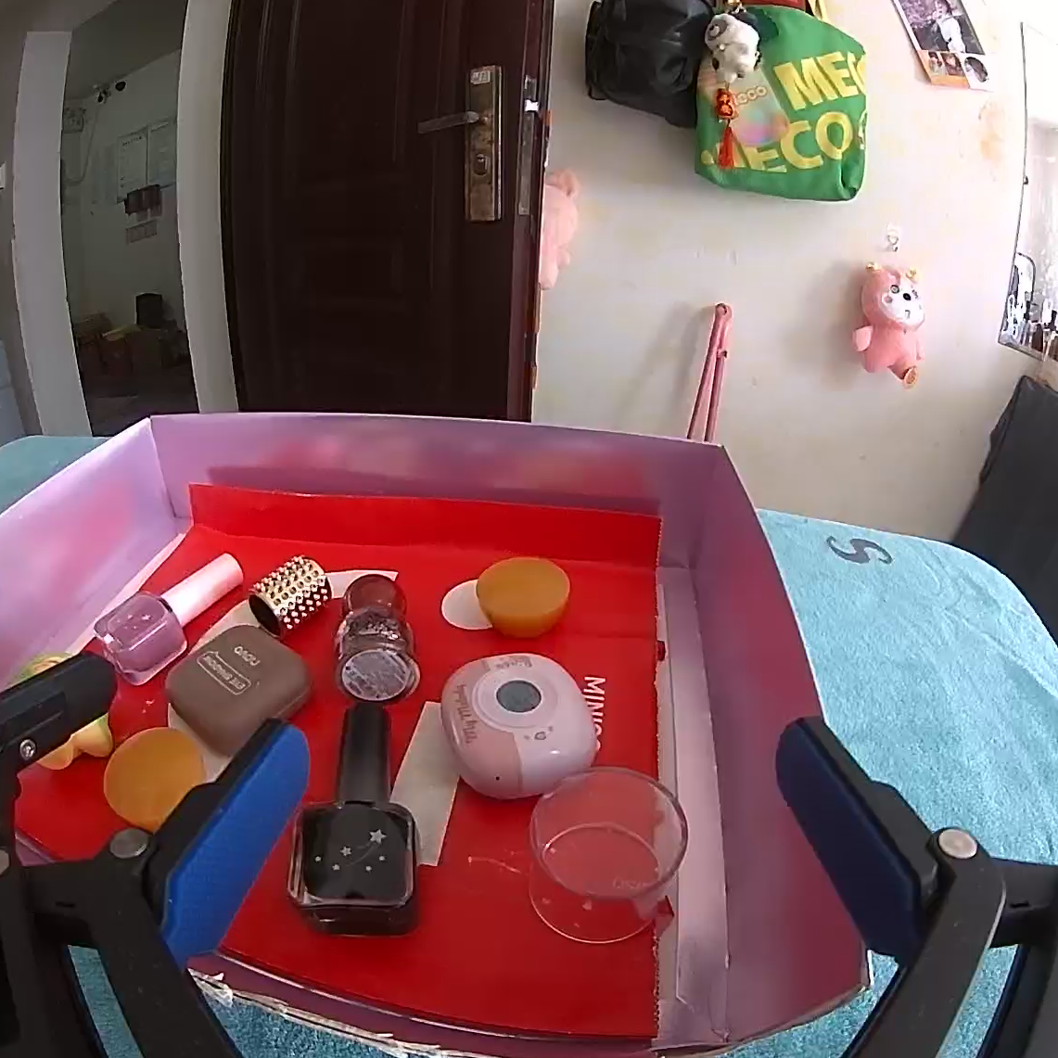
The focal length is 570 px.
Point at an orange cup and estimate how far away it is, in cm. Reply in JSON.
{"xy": [523, 595], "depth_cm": 22.2}
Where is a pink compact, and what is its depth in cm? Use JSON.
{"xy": [521, 723], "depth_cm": 16.0}
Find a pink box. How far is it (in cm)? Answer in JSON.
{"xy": [761, 620], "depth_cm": 16.0}
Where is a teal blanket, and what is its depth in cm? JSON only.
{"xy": [955, 676], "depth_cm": 21.1}
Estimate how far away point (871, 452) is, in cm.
111.1
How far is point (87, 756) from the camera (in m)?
0.151
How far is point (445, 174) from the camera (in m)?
0.726
